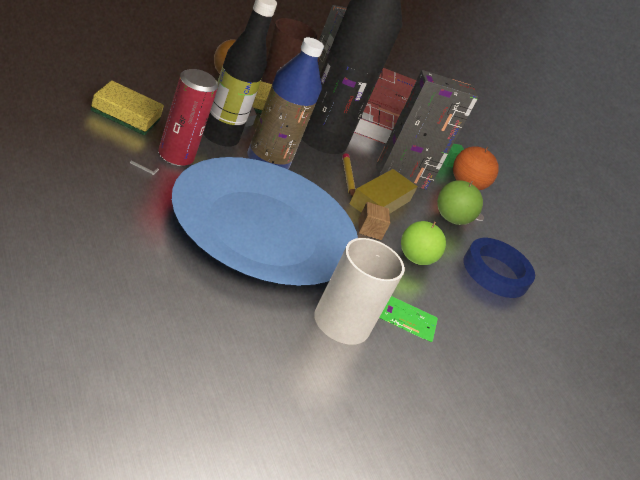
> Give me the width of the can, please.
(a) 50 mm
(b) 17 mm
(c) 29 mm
a
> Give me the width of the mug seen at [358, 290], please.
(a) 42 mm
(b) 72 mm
b
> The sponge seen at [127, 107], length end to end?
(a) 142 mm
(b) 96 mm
b
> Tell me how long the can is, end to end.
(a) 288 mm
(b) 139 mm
b
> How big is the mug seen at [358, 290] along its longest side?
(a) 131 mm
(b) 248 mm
a
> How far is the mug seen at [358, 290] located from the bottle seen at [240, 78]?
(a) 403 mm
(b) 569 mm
a
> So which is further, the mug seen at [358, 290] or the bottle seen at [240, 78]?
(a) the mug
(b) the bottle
b
